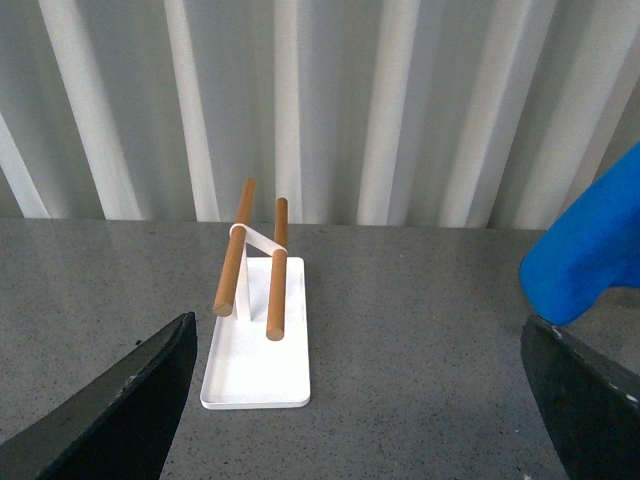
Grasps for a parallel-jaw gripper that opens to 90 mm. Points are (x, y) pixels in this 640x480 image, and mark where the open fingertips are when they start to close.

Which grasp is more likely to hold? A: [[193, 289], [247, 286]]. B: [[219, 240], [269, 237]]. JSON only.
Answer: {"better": "B", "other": "off_balance"}

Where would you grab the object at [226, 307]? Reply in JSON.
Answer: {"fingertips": [[227, 236], [296, 245]]}

